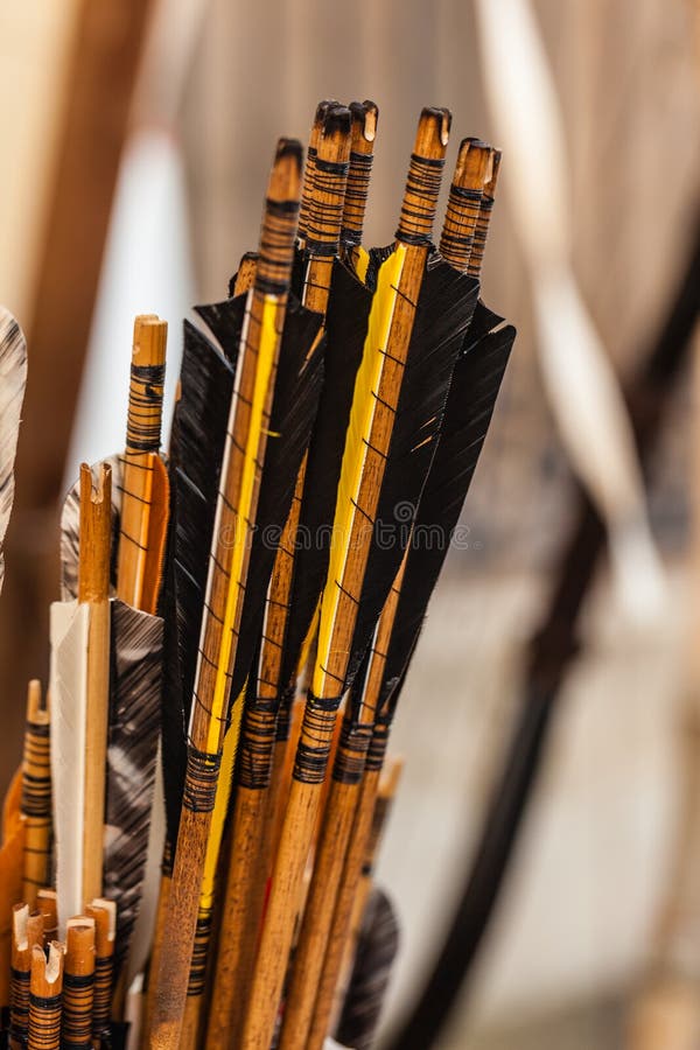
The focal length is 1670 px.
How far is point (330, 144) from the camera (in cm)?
39.4
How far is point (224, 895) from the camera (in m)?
0.46
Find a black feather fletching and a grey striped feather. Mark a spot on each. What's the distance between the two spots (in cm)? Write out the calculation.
Black feather fletching: pixel (201, 501), depth ≈ 41.7 cm
Grey striped feather: pixel (131, 760), depth ≈ 45.6 cm
Gap in the image plane ≈ 7.4 cm
Depth gap = 45.6 − 41.7 = 3.9 cm
Straight-line distance = √(gap in the image plane² + depth gap²) = √(7.4² + 3.9²) = 8.4 cm
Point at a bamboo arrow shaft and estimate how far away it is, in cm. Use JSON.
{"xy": [96, 663], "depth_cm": 44.2}
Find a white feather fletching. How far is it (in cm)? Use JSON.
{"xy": [69, 749], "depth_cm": 45.2}
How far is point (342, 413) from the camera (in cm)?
42.2
